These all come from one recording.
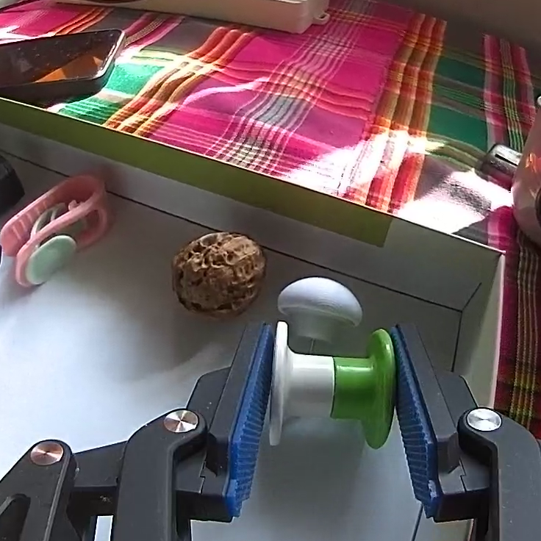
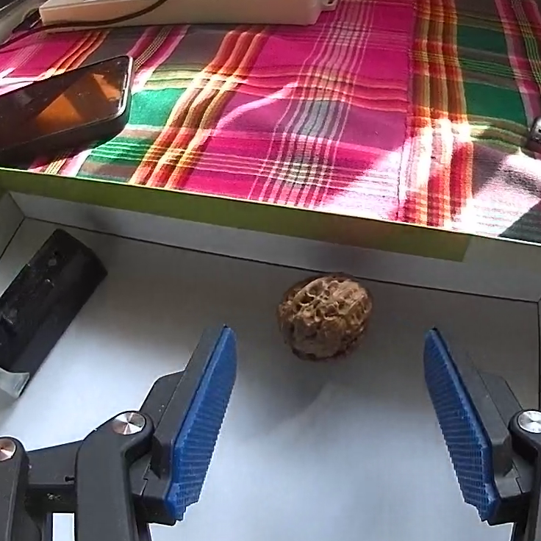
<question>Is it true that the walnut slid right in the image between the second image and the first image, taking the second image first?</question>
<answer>no</answer>
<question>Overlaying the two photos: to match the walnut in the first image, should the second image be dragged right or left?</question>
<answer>left</answer>
